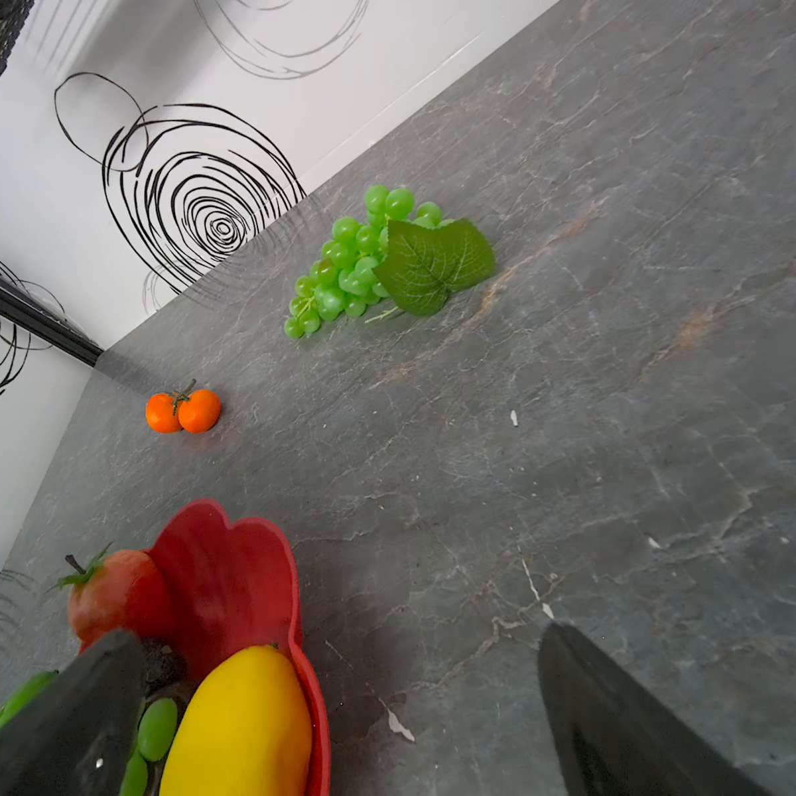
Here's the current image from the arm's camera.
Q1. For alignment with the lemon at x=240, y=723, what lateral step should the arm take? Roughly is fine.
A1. Around 4cm left.

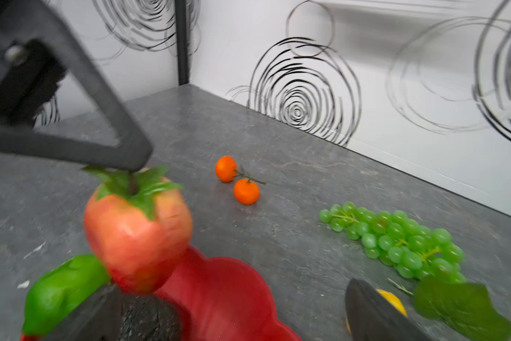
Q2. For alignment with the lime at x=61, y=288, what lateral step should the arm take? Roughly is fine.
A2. Around 13cm left.

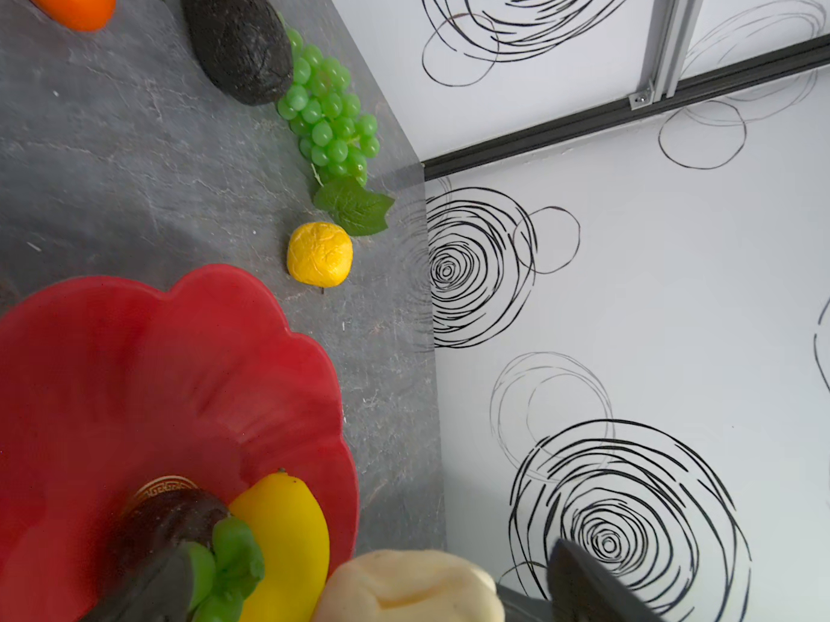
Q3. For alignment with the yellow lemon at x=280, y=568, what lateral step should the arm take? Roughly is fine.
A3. Around 5cm left.

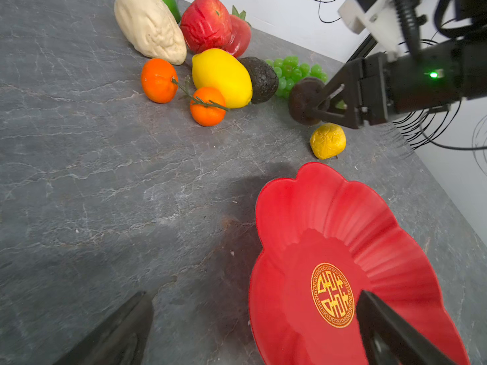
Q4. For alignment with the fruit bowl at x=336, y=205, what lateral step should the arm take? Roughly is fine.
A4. Around 11cm right.

